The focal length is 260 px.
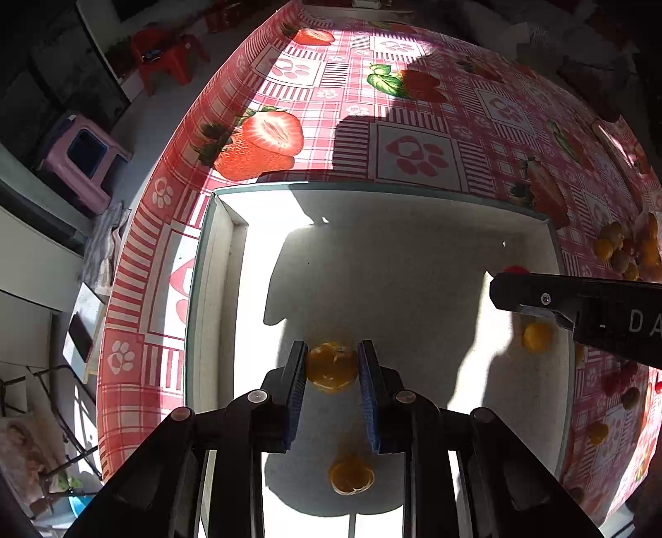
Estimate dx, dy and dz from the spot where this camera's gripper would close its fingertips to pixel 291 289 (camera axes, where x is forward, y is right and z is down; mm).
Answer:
(8, -23, -31)

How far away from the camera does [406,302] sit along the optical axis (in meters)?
0.136

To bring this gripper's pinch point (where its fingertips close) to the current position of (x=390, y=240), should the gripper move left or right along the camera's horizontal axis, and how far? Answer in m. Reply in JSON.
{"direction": "right", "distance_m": 0.034}

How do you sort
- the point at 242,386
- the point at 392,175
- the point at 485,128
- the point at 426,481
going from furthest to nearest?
the point at 485,128 → the point at 392,175 → the point at 242,386 → the point at 426,481

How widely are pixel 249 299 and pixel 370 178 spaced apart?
4.38 inches

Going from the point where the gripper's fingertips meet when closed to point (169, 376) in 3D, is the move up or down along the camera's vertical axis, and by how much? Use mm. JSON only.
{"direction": "down", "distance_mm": 19}

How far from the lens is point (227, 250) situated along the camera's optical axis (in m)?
0.138

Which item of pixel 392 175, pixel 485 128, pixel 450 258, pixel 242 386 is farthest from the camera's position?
pixel 485 128

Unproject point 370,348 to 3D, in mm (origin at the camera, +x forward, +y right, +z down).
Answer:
(111, 17, 30)

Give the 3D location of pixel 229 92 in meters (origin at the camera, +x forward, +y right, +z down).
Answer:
(0.150, -0.083, -0.152)

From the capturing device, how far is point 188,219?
0.135 metres

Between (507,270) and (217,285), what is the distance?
175mm

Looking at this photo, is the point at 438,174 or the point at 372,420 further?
the point at 438,174

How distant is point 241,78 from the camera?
6.24 inches

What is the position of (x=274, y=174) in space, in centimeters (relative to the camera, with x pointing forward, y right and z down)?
(16.3, -4.1, -7.5)

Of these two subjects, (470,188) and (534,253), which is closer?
(534,253)

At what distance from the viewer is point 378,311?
13.5cm

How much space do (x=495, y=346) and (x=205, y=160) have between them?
0.221 metres

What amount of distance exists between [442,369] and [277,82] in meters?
0.273

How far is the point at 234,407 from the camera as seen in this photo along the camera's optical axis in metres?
0.071

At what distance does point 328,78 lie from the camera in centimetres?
20.0

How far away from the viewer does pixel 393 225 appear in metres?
0.147

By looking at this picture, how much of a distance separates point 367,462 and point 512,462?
9.0cm

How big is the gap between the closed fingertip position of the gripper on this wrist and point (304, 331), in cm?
1.8

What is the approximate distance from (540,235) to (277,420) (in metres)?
0.184

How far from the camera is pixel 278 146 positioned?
0.169 meters

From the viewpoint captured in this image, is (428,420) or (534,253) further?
(534,253)
